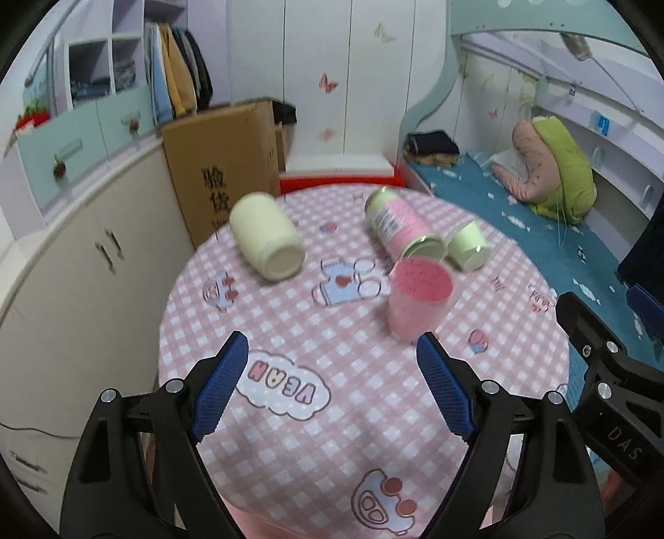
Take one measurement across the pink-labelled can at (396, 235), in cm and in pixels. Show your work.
True size ≈ 6.1 cm
Opposite edges: (384, 247), (419, 215)
Size in pixels = √((419 - 384)² + (247 - 215)²) = 47 px
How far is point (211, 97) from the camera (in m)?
1.19
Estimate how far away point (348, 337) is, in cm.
26.1
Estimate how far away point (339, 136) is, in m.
1.55
